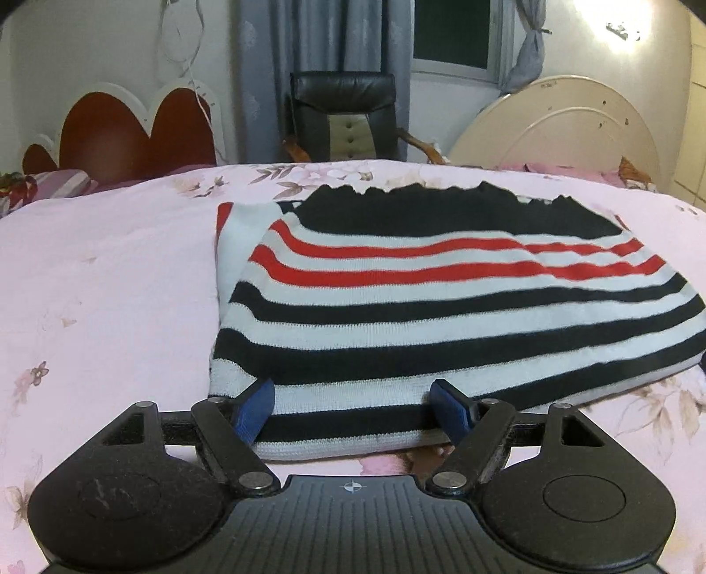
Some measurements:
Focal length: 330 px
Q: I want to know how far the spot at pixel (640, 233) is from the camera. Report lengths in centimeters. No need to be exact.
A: 36cm
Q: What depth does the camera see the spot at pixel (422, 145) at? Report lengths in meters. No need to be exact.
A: 1.14m
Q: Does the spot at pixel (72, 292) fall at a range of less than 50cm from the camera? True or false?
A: true
